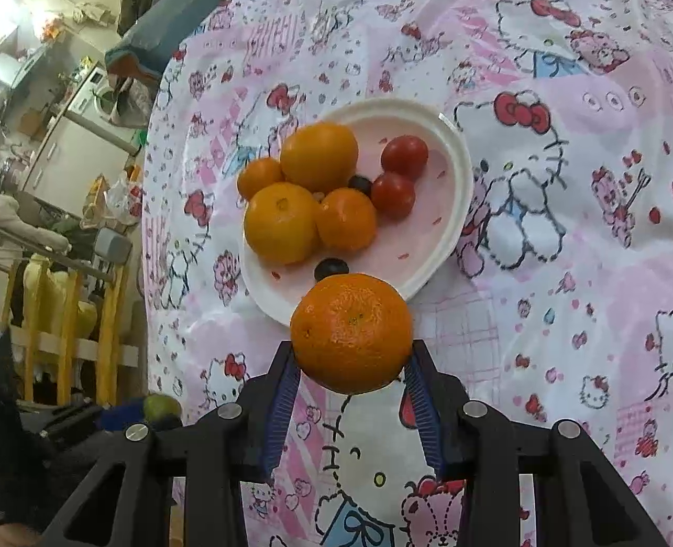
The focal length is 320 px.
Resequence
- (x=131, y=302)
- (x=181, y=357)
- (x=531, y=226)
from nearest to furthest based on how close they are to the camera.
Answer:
(x=531, y=226) → (x=181, y=357) → (x=131, y=302)

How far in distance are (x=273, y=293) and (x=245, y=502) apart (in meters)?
0.172

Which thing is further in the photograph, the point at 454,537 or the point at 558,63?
the point at 558,63

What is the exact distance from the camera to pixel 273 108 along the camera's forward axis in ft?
1.103

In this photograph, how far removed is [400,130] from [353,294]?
7.23 inches

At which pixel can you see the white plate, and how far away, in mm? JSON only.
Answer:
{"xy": [444, 234], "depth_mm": 185}

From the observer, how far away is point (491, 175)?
191 mm

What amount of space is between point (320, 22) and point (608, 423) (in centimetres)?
52.0

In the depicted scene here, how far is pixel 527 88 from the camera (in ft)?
0.590

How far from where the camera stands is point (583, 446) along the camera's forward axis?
2.02 inches

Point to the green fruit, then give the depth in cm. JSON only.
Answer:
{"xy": [160, 407], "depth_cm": 19.0}

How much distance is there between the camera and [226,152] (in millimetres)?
349

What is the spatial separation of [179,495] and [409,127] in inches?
15.53

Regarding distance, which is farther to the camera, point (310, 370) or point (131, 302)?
point (131, 302)

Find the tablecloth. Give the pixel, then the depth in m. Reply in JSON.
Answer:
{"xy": [601, 234], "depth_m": 0.148}

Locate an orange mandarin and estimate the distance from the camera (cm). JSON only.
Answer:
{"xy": [351, 332], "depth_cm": 10.3}

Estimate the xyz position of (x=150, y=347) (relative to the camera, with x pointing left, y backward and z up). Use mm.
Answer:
(211, -316, -84)

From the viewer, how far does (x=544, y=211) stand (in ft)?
0.544

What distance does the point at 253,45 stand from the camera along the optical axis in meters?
0.401

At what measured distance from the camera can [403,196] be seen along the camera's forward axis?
208 mm

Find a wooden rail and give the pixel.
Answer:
[67, 307]

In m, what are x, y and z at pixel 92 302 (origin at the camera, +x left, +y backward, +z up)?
(1.522, -1.583, -0.182)
